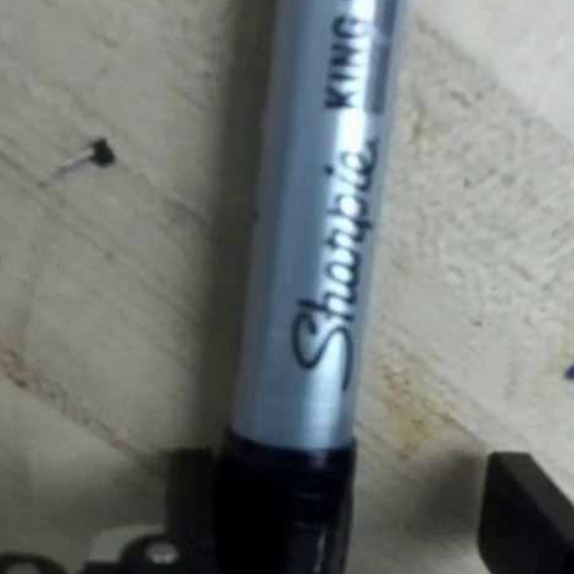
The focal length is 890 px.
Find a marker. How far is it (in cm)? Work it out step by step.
Pixel: (287, 455)
Edge pixels: (248, 294), (366, 307)
Size in the image = √((366 − 248)² + (307 − 294)²) = 119 px
Physical size ≈ 1.9 cm
Depth = focal length × physical size / size in the image = 890 × 1.9 / 119 = 14.2 cm
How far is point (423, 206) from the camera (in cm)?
15.9
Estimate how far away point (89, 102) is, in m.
0.149
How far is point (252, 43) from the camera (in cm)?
14.9
